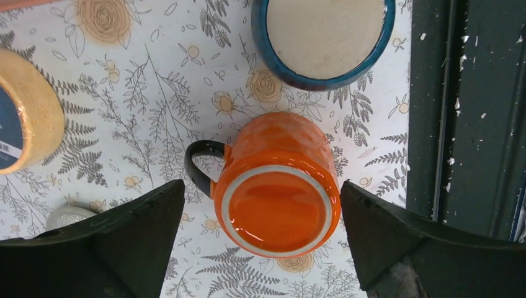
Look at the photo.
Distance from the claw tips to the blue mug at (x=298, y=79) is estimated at 7 cm.
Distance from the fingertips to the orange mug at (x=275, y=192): 2 cm.
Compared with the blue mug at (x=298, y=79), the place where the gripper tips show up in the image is lower.
